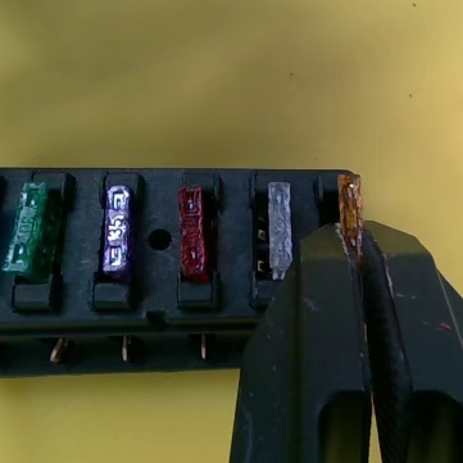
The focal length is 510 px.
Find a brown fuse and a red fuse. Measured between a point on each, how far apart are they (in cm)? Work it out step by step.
Brown fuse: at (350, 205), depth: about 10.8 cm
Red fuse: at (191, 198), depth: about 11.0 cm
Gap in the image plane: about 3.4 cm
Depth gap = 11.0 - 10.8 = 0.2 cm
Distance = sqrt(gap in the image plane^2 + depth gap^2) = sqrt(3.4^2 + 0.2^2) = 3.4 cm
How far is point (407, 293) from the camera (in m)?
0.072
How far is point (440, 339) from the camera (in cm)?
6.5
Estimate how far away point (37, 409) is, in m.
0.120
